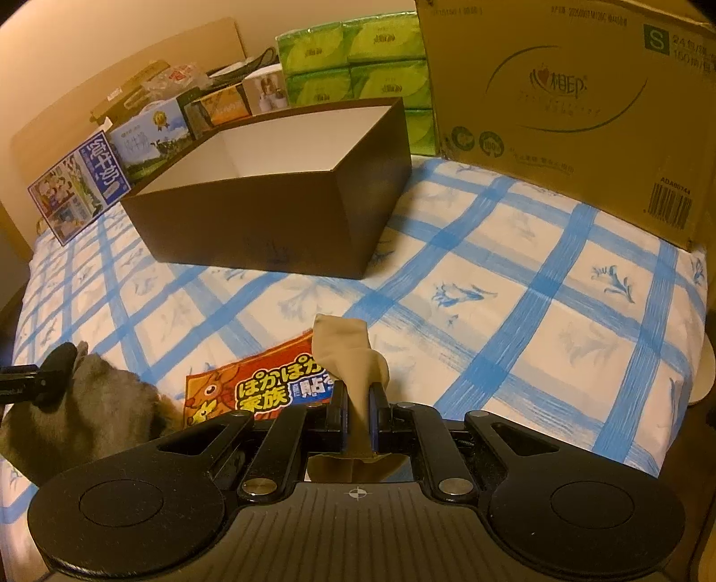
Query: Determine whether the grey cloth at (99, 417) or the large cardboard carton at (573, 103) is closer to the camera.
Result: The grey cloth.
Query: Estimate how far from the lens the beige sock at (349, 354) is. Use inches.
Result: 5.5 inches.
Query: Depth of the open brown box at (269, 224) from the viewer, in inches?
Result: 12.2 inches.
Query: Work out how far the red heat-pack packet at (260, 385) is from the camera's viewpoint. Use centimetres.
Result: 24.8 centimetres.
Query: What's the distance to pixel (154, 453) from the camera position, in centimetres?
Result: 6.1 centimetres.
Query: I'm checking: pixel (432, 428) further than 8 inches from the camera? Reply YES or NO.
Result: NO.
